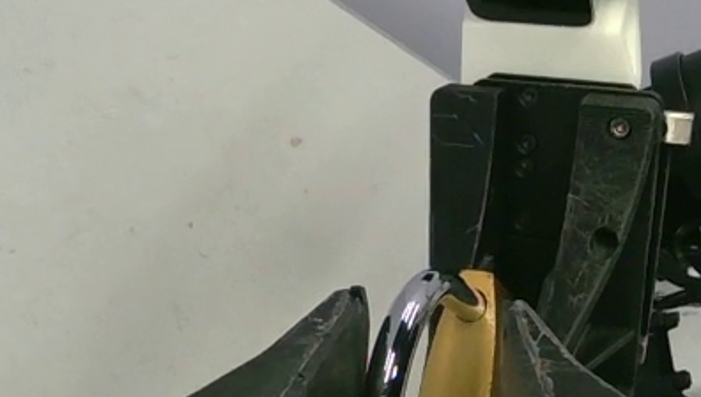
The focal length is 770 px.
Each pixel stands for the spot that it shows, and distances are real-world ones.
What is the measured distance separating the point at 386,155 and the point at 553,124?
522 mm

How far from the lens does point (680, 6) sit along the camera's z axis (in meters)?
0.692

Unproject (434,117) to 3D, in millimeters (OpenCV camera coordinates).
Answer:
(27, -25, 240)

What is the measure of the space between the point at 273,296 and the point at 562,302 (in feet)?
1.491

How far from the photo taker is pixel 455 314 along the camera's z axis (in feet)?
0.608

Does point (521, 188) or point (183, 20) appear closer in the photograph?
point (521, 188)

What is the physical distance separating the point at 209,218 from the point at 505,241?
455 millimetres

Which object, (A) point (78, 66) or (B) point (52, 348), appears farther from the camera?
(A) point (78, 66)

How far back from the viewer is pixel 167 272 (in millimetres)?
635

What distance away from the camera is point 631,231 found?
0.220 metres

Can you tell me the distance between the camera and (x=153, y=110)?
710mm

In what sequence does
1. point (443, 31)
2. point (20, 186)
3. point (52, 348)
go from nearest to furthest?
point (52, 348)
point (20, 186)
point (443, 31)

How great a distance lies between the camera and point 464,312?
18.5 cm

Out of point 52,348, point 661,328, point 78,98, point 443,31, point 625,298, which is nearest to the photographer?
point 625,298

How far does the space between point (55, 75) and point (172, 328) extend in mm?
254

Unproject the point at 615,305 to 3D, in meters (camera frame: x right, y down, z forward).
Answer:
(0.081, 0.033, 0.226)

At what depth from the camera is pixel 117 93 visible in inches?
27.99

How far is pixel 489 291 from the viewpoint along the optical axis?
7.89 inches

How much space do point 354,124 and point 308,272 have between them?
0.171 metres

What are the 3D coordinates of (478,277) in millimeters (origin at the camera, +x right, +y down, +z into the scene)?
(35, 22, 207)

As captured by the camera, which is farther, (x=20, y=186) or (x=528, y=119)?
(x=20, y=186)

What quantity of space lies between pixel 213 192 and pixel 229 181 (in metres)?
0.018

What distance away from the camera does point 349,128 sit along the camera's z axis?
758 mm
